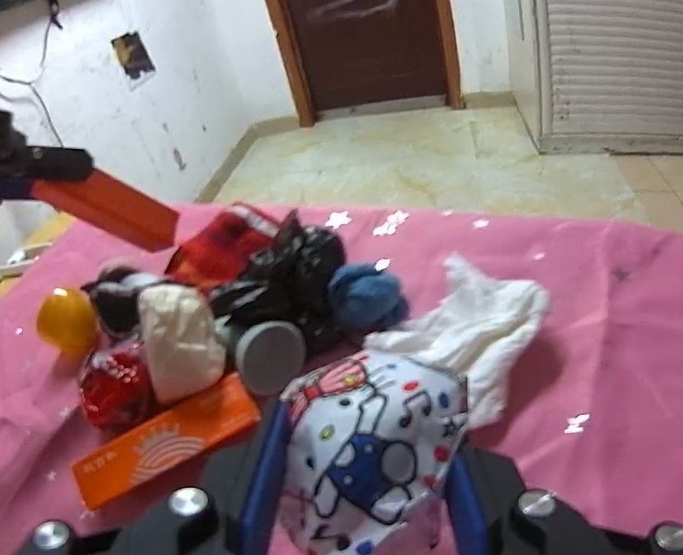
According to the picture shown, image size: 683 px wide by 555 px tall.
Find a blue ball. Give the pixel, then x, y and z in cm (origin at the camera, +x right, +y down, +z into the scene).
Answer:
(364,295), at (1.0, 0.8, 20.8)

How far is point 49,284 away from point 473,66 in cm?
232.6

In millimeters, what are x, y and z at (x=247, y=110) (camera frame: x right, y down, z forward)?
(-543, -964, 2534)

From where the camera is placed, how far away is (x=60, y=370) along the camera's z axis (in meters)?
0.26

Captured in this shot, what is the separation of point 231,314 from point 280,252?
4.0 centimetres

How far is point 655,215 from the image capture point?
1.35 meters

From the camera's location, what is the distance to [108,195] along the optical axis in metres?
0.23

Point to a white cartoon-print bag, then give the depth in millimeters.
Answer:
(372, 461), 94 millimeters

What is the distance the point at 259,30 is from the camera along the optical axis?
2207 millimetres

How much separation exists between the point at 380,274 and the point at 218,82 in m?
2.35

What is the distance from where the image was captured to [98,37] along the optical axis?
4.369ft

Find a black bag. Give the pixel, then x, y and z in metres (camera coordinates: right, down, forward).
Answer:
(289,268), at (-0.024, -0.004, 0.218)

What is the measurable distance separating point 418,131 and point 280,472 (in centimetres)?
223.8

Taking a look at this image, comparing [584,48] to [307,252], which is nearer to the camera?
[307,252]

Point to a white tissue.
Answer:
(485, 333)

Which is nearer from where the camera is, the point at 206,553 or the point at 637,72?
the point at 206,553

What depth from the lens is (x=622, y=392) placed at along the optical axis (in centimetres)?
16.5

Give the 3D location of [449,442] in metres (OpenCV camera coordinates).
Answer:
(0.024, 0.037, 0.097)

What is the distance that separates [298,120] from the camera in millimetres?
2543

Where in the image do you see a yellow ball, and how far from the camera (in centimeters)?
[67, 321], 25.0 centimeters

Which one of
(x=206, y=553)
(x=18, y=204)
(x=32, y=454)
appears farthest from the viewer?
(x=18, y=204)

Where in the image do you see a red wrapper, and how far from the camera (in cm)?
(116,386), 19.8 cm

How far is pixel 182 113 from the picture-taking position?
1901 millimetres
